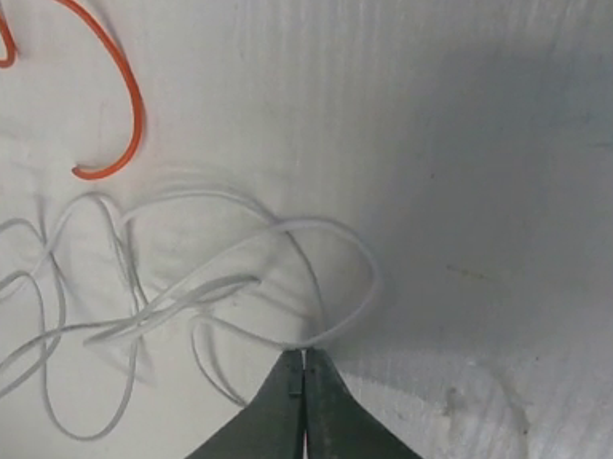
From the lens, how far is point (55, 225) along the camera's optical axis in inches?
6.94

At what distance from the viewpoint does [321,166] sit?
13.2 cm

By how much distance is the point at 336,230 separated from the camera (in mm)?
136

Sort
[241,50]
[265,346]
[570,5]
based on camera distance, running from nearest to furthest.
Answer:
[570,5] → [241,50] → [265,346]

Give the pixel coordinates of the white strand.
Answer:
(166, 309)

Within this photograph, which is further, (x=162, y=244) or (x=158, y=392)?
(x=158, y=392)

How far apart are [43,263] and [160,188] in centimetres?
5.6

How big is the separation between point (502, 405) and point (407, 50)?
7.7 centimetres

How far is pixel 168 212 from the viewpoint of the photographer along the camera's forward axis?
0.510ft

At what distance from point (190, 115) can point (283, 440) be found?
0.081 m

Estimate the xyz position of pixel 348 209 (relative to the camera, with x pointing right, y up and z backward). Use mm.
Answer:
(9, 4, -133)

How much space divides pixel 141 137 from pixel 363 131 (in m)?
0.056

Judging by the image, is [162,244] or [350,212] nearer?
[350,212]

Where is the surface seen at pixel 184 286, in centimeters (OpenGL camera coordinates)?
(-3.2, -1.5, -16.2)

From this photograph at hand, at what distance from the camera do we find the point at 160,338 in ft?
0.571

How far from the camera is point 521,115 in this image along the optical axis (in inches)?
4.35

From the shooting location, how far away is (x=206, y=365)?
170 millimetres

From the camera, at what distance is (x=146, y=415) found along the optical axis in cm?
19.1
